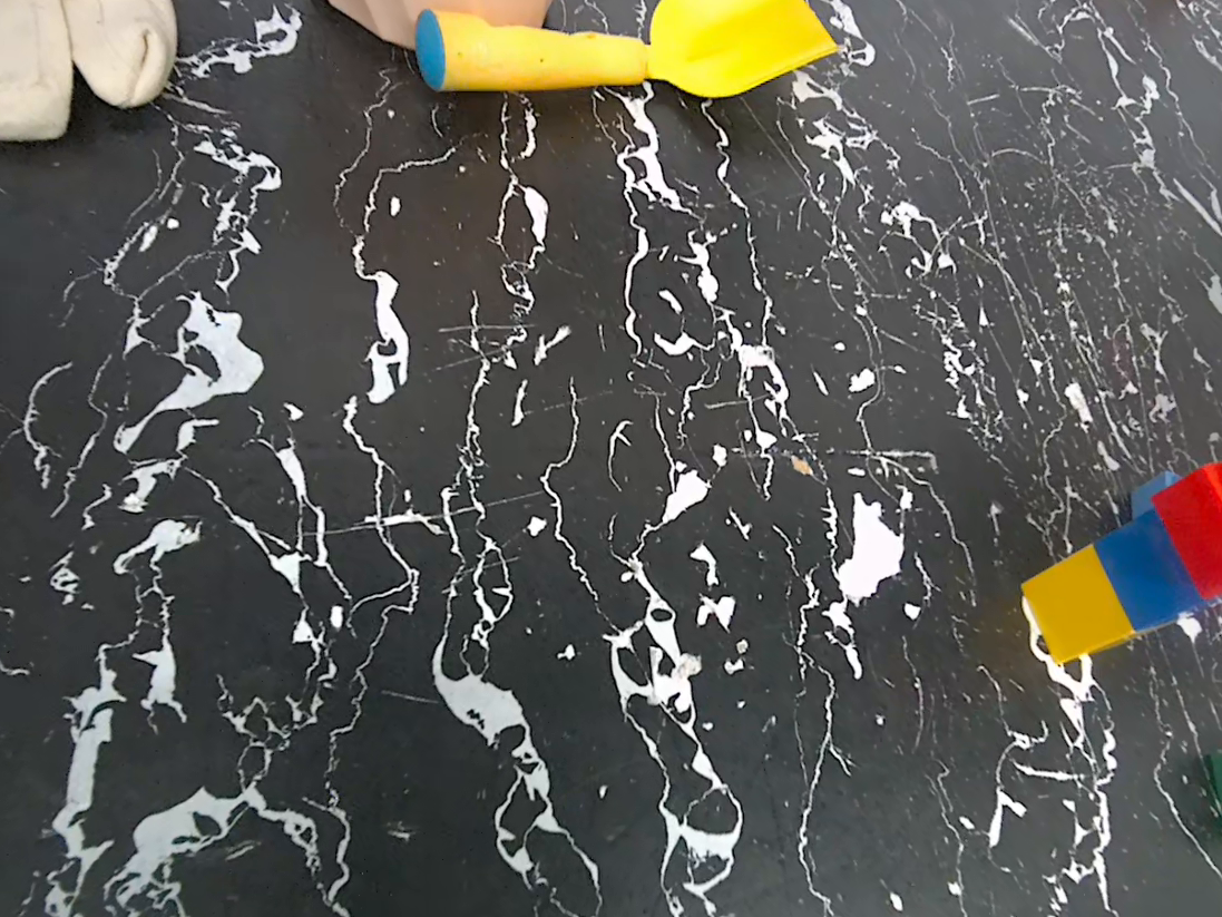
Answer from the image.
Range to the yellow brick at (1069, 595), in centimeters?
27.6 centimeters
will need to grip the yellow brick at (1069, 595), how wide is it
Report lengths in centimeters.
3.1 centimeters
